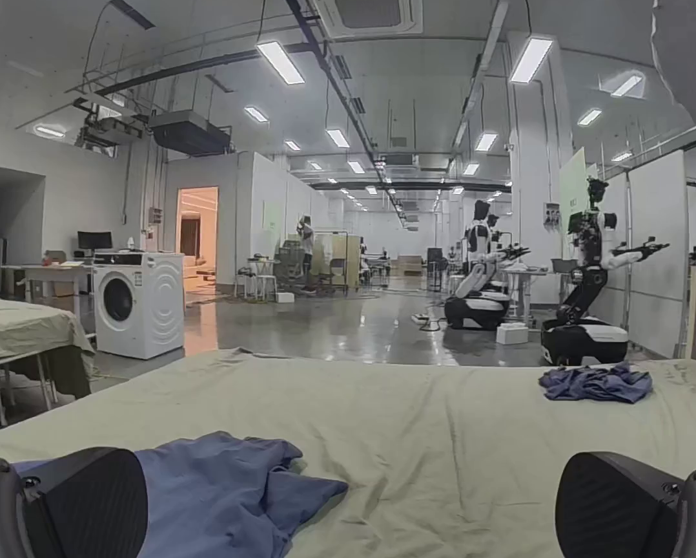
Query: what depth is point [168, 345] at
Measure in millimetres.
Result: Around 2857 mm.
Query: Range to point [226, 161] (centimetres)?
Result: Around 758.6 cm.
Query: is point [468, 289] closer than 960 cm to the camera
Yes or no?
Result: Yes.
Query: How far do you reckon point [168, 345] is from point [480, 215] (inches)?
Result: Around 148.4 in.
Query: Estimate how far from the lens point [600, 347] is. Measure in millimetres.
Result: Around 2326 mm.
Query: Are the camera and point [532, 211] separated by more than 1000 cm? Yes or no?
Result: No.
